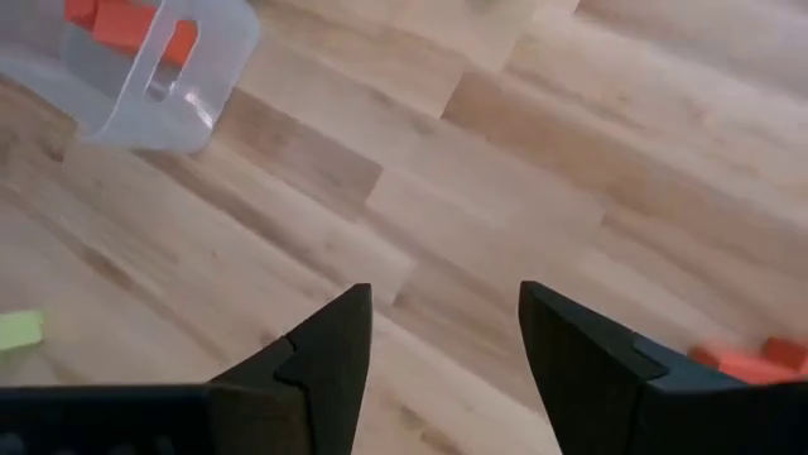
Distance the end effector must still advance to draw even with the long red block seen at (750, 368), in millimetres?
About 65 millimetres.
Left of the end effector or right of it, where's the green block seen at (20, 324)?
Confirmed: left.
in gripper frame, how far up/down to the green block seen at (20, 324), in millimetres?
For the arm to point straight at the green block seen at (20, 324), its up/down shift in the gripper's frame is 140 millimetres down.
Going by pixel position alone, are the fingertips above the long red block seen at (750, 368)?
Yes.
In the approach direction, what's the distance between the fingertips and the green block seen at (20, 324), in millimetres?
About 196 millimetres along the axis.
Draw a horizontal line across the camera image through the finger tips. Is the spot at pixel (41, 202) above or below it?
The spot at pixel (41, 202) appears above the finger tips in the camera image.
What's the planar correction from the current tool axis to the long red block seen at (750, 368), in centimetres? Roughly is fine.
Move the gripper 15 centimetres to the right and 8 centimetres down.
